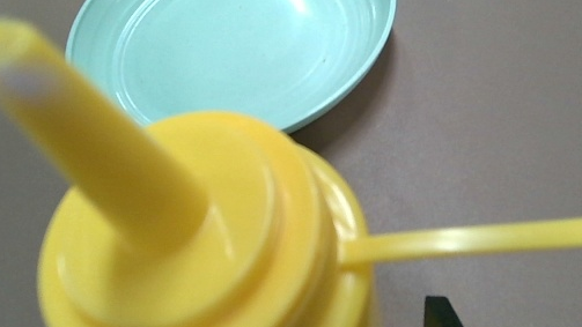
tool-frame move to the yellow squeeze bottle located at <197, 296> (centimeters; count left and down and forward as positive) = [0.9, -4.8, -9.2]
the mint-green plate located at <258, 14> alignment move from the gripper's centerline (centimeters; positive means left and down) = [3.2, -12.8]
the mint-green plate depth along approach from fingertips (centimeters) = 14.4
